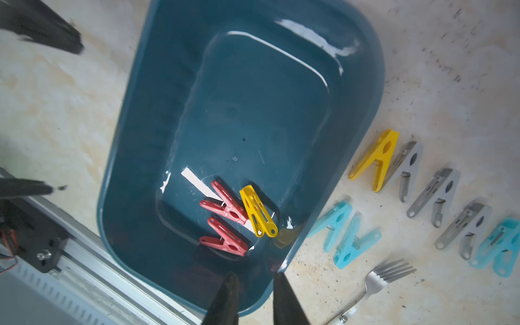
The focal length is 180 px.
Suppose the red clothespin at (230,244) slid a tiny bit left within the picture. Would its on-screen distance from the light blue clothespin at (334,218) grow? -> yes
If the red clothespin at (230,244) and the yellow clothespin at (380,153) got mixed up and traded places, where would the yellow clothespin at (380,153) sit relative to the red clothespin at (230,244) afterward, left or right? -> left
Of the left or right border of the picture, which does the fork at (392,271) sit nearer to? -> right
